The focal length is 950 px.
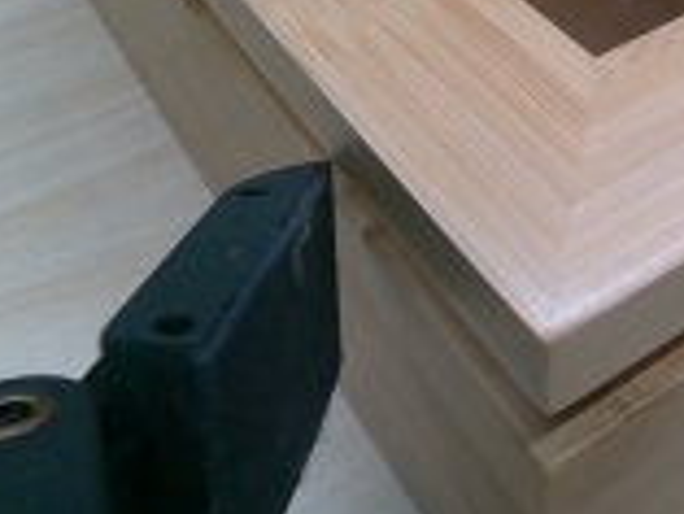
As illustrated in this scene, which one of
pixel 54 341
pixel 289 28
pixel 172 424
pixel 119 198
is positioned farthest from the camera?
pixel 119 198

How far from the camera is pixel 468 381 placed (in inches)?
3.38

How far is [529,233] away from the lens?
7.3 centimetres

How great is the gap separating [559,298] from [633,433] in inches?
0.81

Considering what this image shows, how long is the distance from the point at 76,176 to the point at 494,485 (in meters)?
0.154

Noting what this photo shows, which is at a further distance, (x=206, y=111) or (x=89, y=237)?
(x=89, y=237)

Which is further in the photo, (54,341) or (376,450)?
(54,341)

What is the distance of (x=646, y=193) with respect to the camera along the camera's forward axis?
73 millimetres

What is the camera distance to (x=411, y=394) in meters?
0.110

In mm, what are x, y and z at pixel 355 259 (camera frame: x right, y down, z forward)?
(2, 0, 103)

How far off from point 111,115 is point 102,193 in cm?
2.5

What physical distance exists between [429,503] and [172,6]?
86 mm

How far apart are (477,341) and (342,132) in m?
0.023

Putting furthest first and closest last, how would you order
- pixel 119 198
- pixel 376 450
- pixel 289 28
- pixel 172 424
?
1. pixel 119 198
2. pixel 376 450
3. pixel 289 28
4. pixel 172 424

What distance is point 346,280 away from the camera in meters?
0.114

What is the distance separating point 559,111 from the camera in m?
0.080

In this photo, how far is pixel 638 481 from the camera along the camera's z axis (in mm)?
91

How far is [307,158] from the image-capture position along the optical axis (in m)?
0.102

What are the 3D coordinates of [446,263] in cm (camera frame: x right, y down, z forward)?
(0.9, 0.1, 7.8)

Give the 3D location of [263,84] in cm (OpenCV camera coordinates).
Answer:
(-0.8, -1.9, 10.9)

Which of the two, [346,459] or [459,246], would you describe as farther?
[346,459]

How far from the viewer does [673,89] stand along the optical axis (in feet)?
0.262
